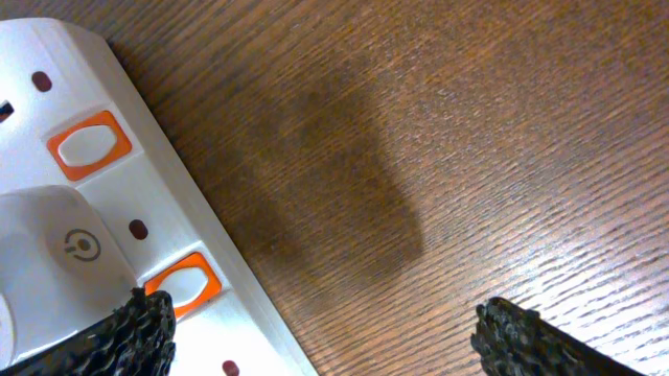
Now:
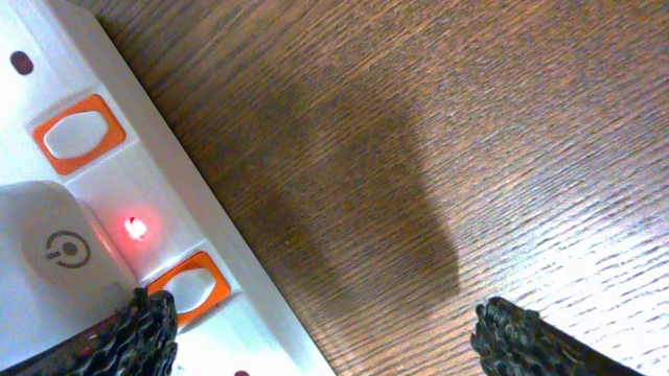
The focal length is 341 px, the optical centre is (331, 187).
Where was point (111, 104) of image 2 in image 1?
[119, 120]
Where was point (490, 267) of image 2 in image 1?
[451, 270]
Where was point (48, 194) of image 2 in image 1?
[66, 197]
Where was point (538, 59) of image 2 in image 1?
[487, 93]
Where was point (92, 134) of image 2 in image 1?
[101, 145]
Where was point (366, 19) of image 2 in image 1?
[346, 54]
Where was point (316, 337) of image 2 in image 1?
[297, 334]
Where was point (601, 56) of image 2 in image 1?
[537, 93]
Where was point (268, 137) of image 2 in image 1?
[258, 152]
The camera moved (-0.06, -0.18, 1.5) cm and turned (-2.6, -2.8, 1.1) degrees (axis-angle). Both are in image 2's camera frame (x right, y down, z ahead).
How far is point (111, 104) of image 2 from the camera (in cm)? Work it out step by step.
Same point in image 1: (119, 120)
Lens distortion: small
Corrected for the turn = (119, 120) rotated by (2.6, 2.8, -1.1) degrees = (138, 110)
Shift in x = 138 - 111 = 27 px
Pixels from centre = 138 - 331 = -193 px
Depth = (focal length · move right - pixels from centre · move ahead) / shift = (341 · (-0.06) - (-193) · 1.5) / 27 = (-20.46 - (-289.5)) / 27 = 269.04 / 27 = 10.0 cm
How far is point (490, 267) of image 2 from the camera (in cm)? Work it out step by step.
Same point in image 1: (451, 270)
Lens distortion: small
Corrected for the turn = (451, 270) rotated by (2.6, 2.8, -1.1) degrees = (470, 253)
Shift in x = 470 - 490 = -20 px
Pixels from centre = 470 - 331 = 139 px
Depth = (focal length · move right - pixels from centre · move ahead) / shift = (341 · (-0.06) - 139 · 1.5) / (-20) = (-20.46 - 208.5) / (-20) = -228.96 / (-20) = 11.4 cm
